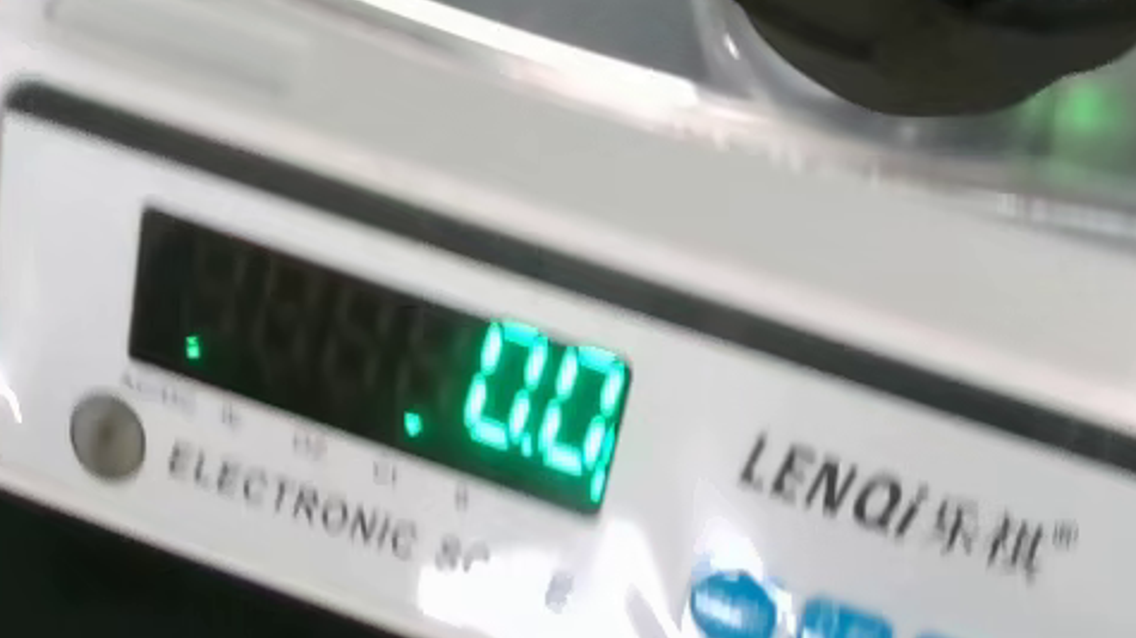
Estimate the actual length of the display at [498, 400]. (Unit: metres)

~0.073 m

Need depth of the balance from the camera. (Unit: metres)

~0.198 m

